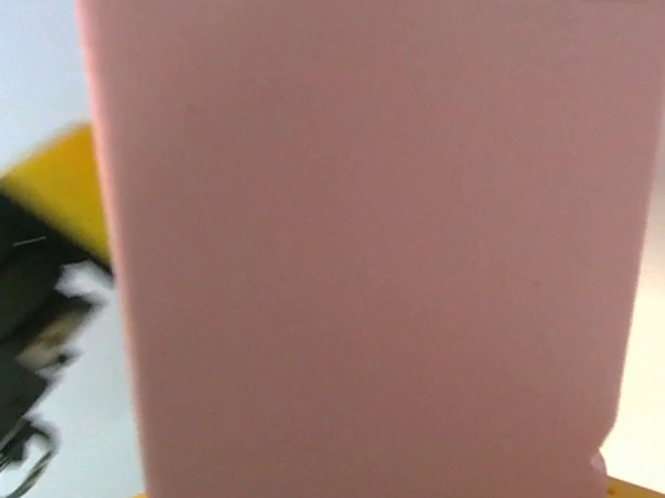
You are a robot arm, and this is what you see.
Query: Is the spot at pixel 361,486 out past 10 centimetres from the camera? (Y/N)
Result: N
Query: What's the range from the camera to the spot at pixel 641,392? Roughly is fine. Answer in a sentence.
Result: The spot at pixel 641,392 lies at roughly 16 centimetres from the camera.
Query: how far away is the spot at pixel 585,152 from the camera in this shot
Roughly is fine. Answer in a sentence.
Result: Seen from the camera, the spot at pixel 585,152 lies at a depth of 5 centimetres.
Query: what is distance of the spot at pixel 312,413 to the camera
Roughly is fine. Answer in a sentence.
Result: From where the picture was taken, the spot at pixel 312,413 is about 5 centimetres away.
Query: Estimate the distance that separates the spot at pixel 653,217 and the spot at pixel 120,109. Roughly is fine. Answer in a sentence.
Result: The vector from the spot at pixel 653,217 to the spot at pixel 120,109 has a length of 13 centimetres.
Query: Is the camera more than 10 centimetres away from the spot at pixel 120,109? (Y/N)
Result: N
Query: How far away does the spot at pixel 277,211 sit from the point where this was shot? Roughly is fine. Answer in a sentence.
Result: The distance between the lens and the spot at pixel 277,211 is 5 centimetres.
